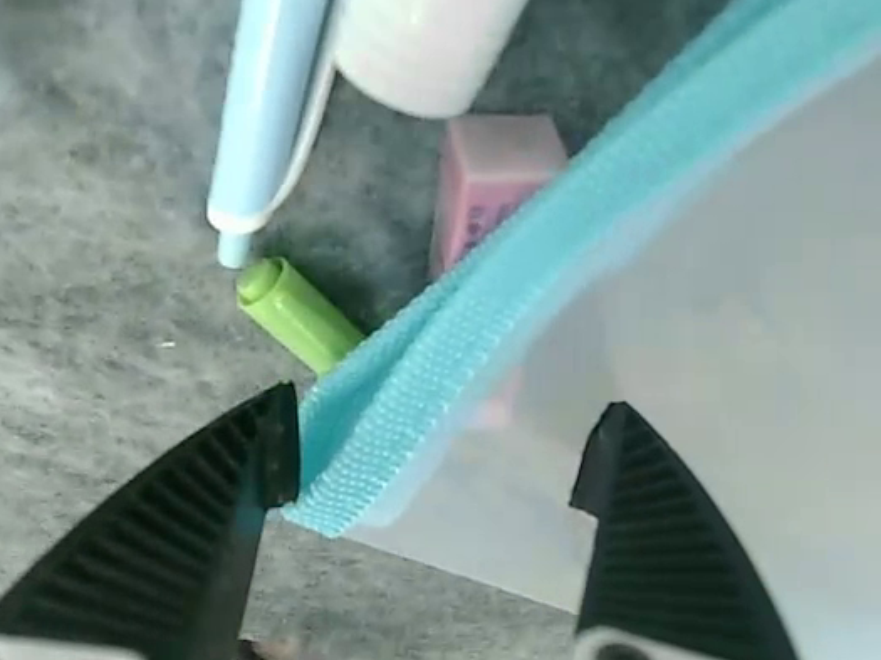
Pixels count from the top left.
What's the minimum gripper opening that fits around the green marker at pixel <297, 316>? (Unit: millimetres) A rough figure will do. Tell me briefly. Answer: Somewhere near 11 millimeters.
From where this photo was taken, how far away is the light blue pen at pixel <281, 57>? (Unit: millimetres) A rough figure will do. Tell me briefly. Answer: Maybe 99 millimeters.
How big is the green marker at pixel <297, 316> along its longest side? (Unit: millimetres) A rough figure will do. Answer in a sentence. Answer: It's 23 millimeters long.
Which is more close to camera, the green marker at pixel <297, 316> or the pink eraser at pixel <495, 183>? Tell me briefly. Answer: The pink eraser, by the look of it.
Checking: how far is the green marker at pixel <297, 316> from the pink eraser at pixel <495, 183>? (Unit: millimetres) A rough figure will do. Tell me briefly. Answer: Around 41 millimeters.
